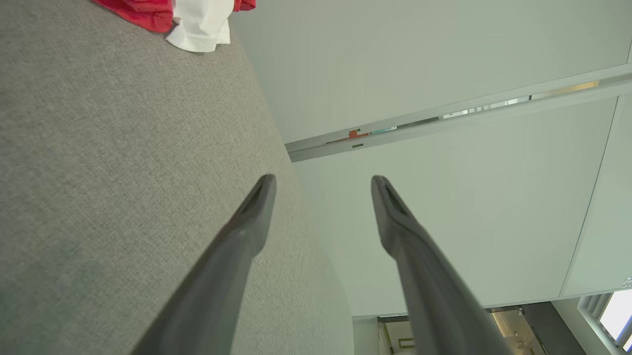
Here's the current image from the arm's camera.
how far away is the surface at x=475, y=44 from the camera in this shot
About 61.3 cm.

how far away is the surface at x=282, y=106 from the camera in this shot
About 74.3 cm.

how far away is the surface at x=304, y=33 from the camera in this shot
About 63.5 cm.

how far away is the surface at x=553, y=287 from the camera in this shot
About 104.5 cm.

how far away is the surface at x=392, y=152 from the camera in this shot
About 79.0 cm.

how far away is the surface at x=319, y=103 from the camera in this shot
About 72.8 cm.

